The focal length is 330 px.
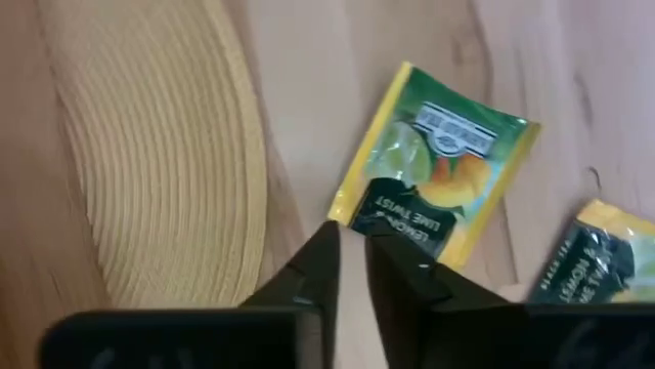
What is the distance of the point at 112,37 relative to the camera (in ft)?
0.53

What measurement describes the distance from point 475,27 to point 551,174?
72mm

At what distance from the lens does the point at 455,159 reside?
14.4 centimetres

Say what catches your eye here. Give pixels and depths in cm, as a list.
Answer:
- mat [154,154]: 16.2 cm
- green-and-yellow sachet [435,175]: 14.6 cm

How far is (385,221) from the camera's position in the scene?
0.15m

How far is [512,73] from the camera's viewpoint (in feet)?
0.46

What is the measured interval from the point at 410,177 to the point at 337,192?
0.03 metres

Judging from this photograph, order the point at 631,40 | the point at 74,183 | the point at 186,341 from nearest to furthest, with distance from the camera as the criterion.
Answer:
the point at 186,341 < the point at 631,40 < the point at 74,183

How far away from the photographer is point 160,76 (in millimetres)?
159

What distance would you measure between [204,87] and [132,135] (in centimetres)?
4.4

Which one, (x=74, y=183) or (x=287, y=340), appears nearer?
(x=287, y=340)

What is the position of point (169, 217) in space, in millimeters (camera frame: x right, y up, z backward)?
(-78, -18, -165)

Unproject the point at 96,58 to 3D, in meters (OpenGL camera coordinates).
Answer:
(-0.113, 0.061, -0.162)

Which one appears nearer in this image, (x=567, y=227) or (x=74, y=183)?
(x=567, y=227)

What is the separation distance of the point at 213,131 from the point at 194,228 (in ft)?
0.16

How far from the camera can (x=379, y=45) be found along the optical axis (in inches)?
5.79

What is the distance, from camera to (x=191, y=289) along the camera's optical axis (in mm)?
166

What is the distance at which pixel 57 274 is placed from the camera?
0.572 feet
